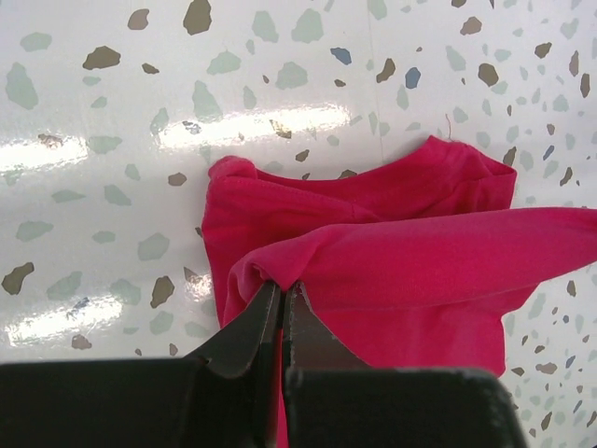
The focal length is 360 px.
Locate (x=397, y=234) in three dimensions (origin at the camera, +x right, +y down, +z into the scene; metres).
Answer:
(0.042, 0.003, 0.164)

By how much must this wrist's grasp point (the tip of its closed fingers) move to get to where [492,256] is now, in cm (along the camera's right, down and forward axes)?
(9.5, -1.1, 2.0)

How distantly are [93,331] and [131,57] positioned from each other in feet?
0.52

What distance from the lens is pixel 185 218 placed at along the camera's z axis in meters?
0.22

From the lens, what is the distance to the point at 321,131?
24.1cm

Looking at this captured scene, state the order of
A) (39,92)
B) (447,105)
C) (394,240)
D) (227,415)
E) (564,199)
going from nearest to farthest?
(227,415) < (394,240) < (39,92) < (447,105) < (564,199)

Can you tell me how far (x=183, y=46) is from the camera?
20.5 centimetres

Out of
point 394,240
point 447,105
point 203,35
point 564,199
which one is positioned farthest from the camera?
point 564,199

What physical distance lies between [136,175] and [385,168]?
159 millimetres

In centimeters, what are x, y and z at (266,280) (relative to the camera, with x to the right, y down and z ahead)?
(-1.5, 2.1, 14.2)

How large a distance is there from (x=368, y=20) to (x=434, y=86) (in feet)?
0.22

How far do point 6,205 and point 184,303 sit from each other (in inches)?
4.21

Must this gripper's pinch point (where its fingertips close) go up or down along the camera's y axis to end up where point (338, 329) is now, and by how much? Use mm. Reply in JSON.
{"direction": "down", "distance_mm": 42}

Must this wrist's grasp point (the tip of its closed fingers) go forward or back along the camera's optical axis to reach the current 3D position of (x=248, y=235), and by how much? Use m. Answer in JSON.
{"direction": "forward", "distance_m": 0.072}

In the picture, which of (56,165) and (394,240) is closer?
(394,240)

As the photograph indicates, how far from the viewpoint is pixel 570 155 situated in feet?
1.07

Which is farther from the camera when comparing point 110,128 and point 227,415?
point 110,128

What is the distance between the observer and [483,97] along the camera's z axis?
28.3 cm

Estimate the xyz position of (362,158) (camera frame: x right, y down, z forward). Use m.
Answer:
(0.040, -0.048, 0.254)

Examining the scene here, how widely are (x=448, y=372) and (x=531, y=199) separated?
0.34m

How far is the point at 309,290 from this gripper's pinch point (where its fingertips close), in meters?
0.01

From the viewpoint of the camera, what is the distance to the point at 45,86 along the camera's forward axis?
0.609ft

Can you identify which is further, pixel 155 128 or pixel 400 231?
pixel 155 128

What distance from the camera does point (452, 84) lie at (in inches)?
10.68

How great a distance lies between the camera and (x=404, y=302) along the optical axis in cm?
16.4

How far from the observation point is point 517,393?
345 mm

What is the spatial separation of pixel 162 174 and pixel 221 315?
0.306 feet
